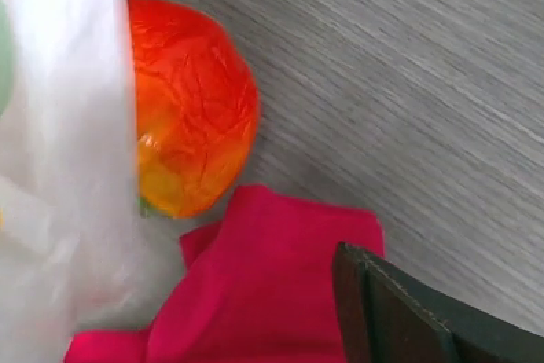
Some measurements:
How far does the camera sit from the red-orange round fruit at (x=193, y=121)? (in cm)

16

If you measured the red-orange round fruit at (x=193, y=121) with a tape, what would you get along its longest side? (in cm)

6

